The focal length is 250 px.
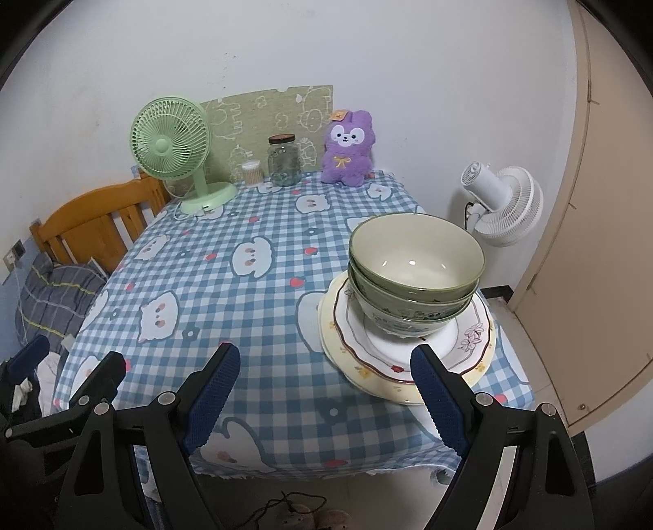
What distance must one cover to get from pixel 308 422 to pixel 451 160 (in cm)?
86.6

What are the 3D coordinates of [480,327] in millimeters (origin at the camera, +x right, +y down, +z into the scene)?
(171, 53, 234)

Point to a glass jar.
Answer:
(284, 161)

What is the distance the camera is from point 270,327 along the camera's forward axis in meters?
0.314

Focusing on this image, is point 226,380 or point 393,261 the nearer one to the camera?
point 226,380

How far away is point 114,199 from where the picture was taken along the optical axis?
63.1cm

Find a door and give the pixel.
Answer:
[604,245]

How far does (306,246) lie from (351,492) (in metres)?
0.822

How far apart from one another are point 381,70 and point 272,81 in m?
0.308

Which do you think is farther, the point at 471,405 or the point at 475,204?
the point at 475,204

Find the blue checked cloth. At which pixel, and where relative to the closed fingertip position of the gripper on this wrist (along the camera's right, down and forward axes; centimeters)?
(245, 294), offset (-11.7, -1.6, 22.7)

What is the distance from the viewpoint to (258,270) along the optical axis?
397mm

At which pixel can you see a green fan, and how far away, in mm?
(176, 155), 438 mm

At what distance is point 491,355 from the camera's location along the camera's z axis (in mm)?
213

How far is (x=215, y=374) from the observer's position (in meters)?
0.085

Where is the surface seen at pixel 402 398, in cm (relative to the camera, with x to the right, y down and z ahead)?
(6.8, 10.3, 19.5)

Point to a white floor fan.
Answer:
[506, 204]

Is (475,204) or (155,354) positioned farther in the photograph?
(475,204)

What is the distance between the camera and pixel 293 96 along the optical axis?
56.0 cm

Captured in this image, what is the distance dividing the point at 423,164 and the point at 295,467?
2.793ft

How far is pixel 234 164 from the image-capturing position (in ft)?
2.224

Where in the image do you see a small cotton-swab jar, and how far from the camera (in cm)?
(251, 173), 63.4 cm

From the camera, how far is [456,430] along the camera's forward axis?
0.062 metres
